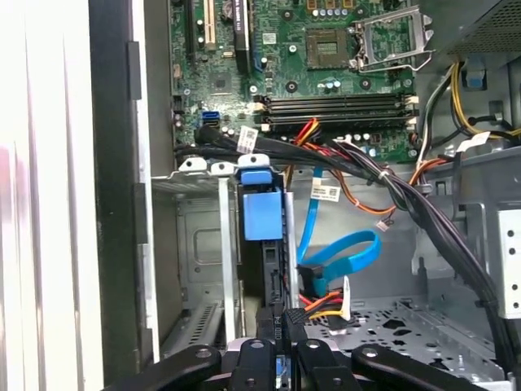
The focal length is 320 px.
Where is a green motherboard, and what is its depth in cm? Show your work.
Pixel: (326, 64)
Opposite edges: (172, 81), (413, 81)
Apparent span = 413 − 172 = 241 px
Physical span ≈ 24.3 cm
Depth = focal length × physical span / apparent span = 320 × 24.3 / 241 = 32.3 cm
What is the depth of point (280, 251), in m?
0.187
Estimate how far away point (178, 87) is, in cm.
32.3
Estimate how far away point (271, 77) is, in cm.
32.5
